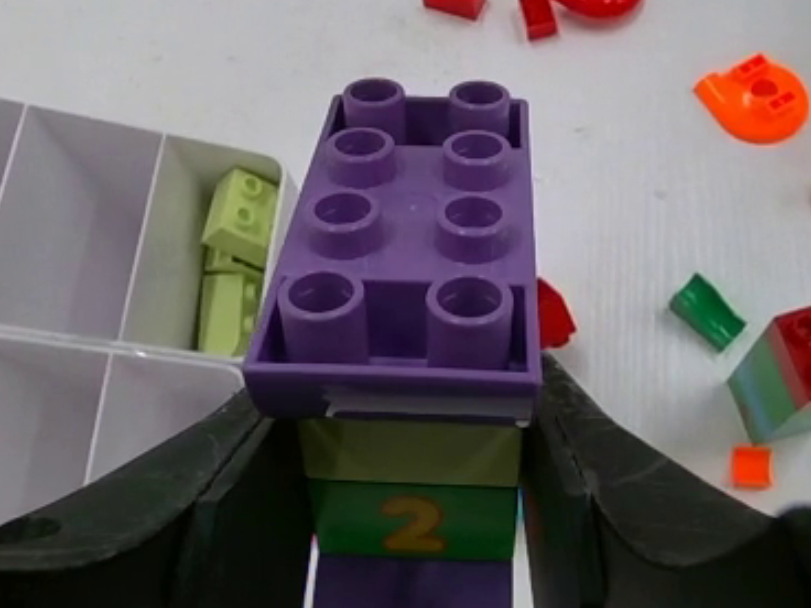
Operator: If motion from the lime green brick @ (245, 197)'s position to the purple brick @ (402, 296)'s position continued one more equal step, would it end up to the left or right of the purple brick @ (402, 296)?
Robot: right
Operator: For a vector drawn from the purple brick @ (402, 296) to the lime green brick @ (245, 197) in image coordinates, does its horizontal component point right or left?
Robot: left
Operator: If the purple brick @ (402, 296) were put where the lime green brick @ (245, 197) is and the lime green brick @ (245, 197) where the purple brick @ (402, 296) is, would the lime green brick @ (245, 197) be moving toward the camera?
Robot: yes
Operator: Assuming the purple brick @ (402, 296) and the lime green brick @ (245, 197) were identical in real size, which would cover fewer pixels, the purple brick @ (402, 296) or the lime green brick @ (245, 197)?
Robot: the lime green brick
